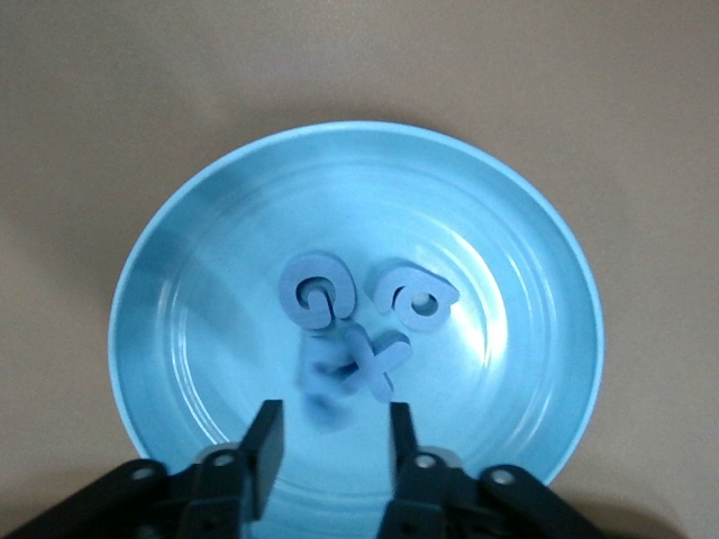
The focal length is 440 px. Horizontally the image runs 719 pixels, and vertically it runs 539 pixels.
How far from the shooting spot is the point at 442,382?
7.75 inches

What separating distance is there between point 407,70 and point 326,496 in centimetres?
19.7

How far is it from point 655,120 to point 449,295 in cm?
10.9

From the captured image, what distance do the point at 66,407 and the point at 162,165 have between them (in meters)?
0.13

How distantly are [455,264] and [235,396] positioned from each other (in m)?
0.11

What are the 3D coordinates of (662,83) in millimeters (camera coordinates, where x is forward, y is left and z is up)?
(170, -118, 75)

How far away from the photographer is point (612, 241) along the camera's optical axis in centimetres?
18.8

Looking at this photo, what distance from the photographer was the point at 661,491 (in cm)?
22.6

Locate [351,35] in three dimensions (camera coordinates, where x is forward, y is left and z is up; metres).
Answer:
(0.163, 0.005, 0.090)

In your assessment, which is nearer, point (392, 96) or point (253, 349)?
point (392, 96)

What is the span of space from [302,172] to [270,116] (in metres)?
0.03

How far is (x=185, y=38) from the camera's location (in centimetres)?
16.3

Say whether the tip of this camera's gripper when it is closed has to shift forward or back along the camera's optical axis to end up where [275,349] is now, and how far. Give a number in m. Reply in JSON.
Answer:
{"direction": "forward", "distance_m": 0.027}

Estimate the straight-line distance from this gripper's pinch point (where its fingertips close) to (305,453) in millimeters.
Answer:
51

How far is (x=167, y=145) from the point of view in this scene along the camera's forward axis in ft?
0.57

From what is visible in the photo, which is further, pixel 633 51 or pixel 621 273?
pixel 621 273

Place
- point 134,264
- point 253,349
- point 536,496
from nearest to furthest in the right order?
point 536,496, point 134,264, point 253,349

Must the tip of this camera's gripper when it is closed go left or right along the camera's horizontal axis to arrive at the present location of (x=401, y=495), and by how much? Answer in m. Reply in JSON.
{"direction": "right", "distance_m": 0.019}

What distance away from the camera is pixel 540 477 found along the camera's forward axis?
18.8 centimetres

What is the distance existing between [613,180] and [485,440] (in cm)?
12.8

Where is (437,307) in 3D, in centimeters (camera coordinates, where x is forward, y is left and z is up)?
(18.2, -3.1, -1.4)

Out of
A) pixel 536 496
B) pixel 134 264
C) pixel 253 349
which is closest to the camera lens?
pixel 536 496

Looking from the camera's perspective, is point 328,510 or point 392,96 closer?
point 392,96

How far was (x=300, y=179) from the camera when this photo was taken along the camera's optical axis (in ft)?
0.54

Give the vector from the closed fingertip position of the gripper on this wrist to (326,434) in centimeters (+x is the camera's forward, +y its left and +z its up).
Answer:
(4.0, 0.7, -1.3)

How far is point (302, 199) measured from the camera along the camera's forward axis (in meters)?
0.17

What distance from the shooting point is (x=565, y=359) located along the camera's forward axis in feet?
0.60
